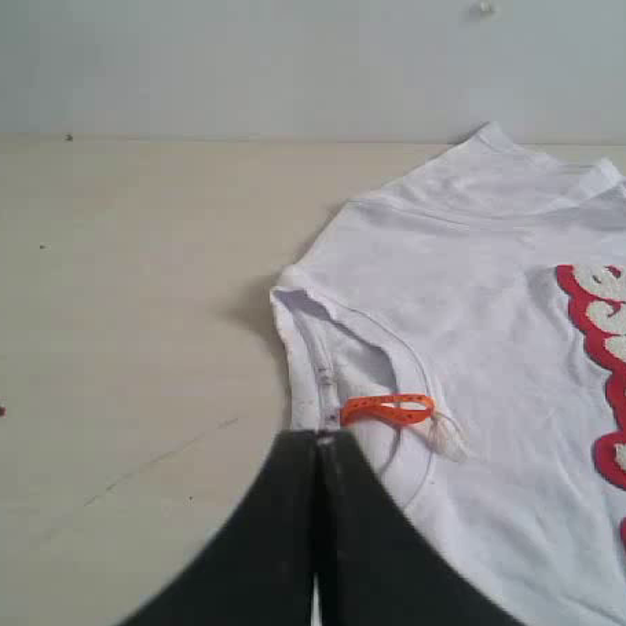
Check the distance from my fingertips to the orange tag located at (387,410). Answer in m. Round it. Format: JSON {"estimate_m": 0.24}
